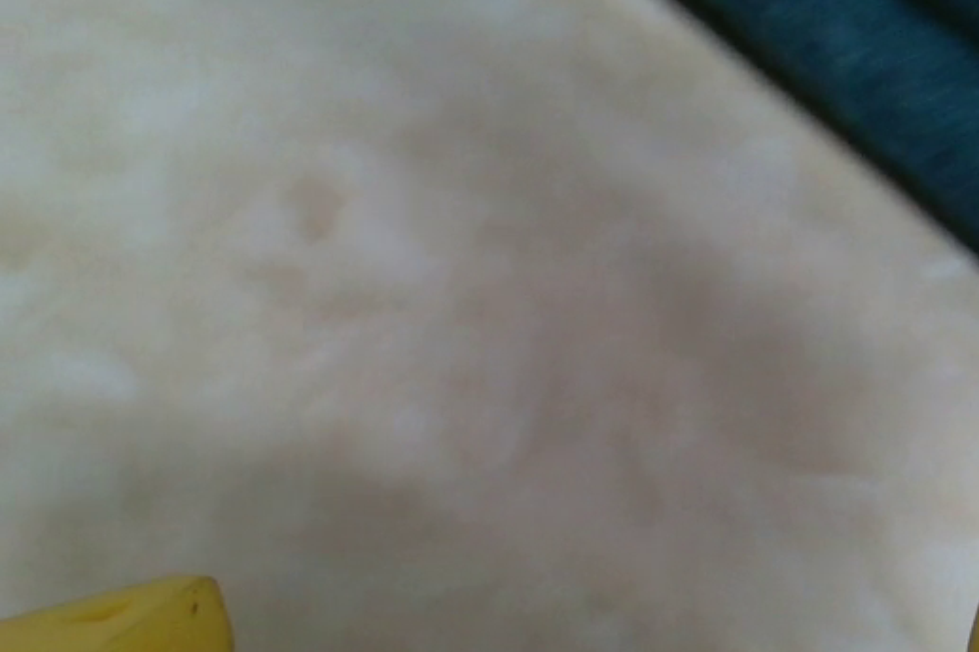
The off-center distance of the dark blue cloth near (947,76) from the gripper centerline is 6.4 cm right.
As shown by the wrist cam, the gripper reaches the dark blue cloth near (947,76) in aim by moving up.
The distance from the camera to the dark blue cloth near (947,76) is 13.6 cm.
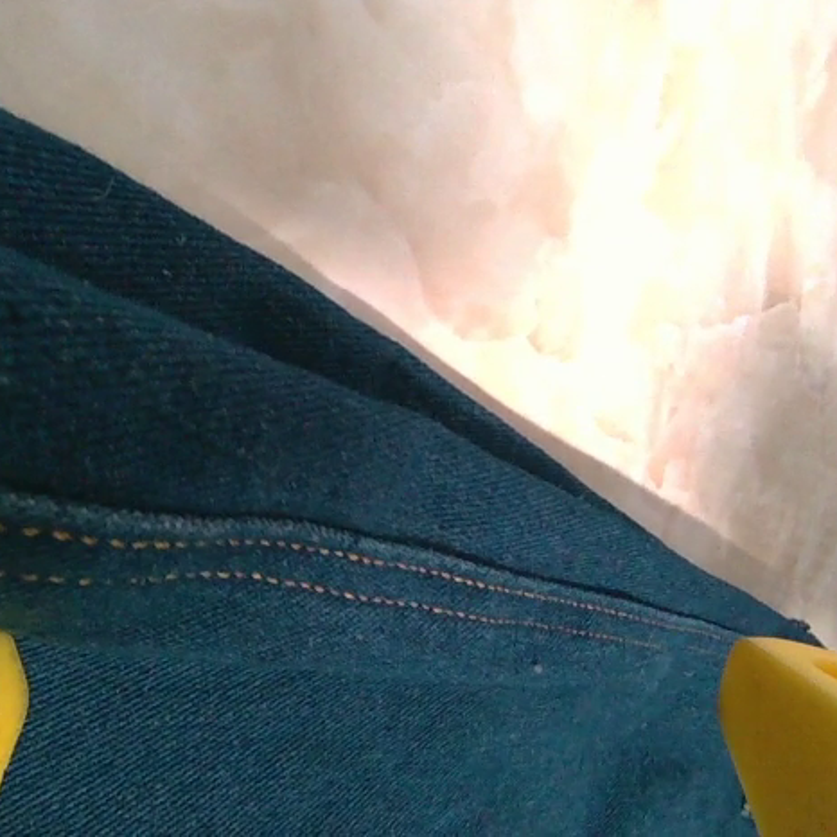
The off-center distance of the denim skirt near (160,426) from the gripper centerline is 2.3 cm left.
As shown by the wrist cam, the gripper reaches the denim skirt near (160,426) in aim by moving up.
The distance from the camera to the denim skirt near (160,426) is 7.9 cm.
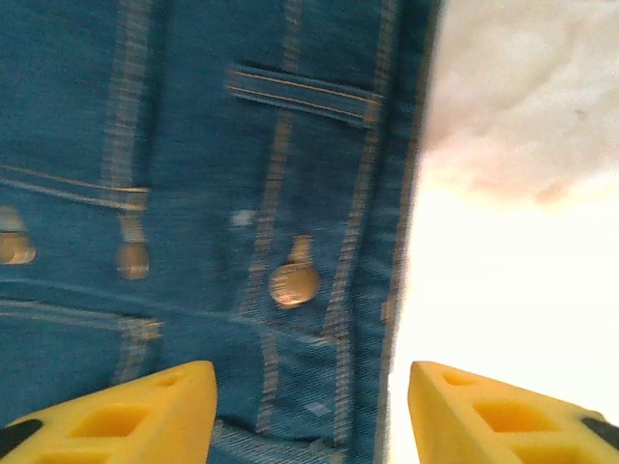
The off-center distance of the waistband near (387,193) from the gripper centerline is 3.1 cm right.
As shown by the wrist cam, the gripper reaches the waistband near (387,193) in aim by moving up.
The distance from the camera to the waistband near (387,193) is 15.4 cm.
